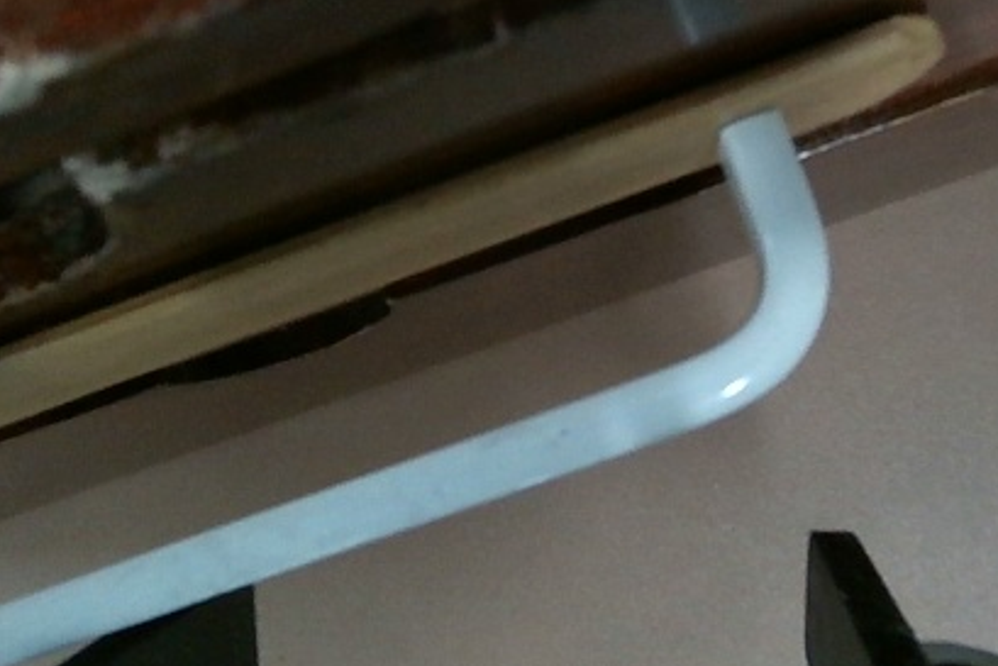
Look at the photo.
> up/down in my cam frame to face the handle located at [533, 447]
up
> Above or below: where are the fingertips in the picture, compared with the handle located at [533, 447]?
below
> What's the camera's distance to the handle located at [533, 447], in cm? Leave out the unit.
10.8
